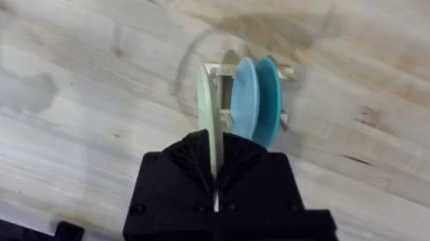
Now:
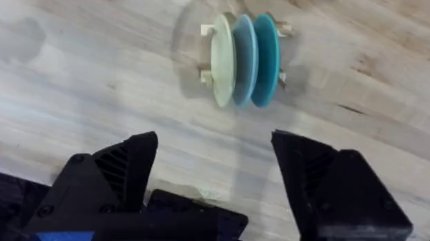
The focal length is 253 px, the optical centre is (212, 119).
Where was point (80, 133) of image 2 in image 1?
[82, 181]
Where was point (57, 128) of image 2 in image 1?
[60, 175]
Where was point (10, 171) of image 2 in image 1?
[9, 218]
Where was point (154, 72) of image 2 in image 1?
[159, 122]
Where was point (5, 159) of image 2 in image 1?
[5, 206]
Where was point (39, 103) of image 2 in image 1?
[45, 151]
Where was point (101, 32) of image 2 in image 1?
[109, 84]
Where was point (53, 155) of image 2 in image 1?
[53, 202]
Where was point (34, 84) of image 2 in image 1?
[42, 132]
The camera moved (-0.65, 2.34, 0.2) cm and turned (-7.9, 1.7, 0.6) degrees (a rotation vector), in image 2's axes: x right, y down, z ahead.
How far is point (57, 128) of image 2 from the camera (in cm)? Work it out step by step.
Same point in image 1: (60, 175)
Lens distortion: small
Without the rotation = (60, 175) rotated by (7.9, -1.7, -0.6) degrees = (53, 142)
Disparity in y = 142 - 128 = 14 px
Pixels from centre = 142 - 119 = 23 px
Depth = (focal length · move down - pixels from centre · move ahead) / disparity = (253 · 2.34 - 23 · 0.2) / 14 = (592.02 - 4.6) / 14 = 587.42 / 14 = 42.0 cm
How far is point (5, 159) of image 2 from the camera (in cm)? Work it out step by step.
Same point in image 1: (5, 206)
Lens distortion: small
Without the rotation = (5, 206) rotated by (7.9, -1.7, -0.6) degrees = (1, 172)
Disparity in y = 172 - 159 = 13 px
Pixels from centre = 172 - 119 = 53 px
Depth = (focal length · move down - pixels from centre · move ahead) / disparity = (253 · 2.34 - 53 · 0.2) / 13 = (592.02 - 10.6) / 13 = 581.42 / 13 = 44.7 cm
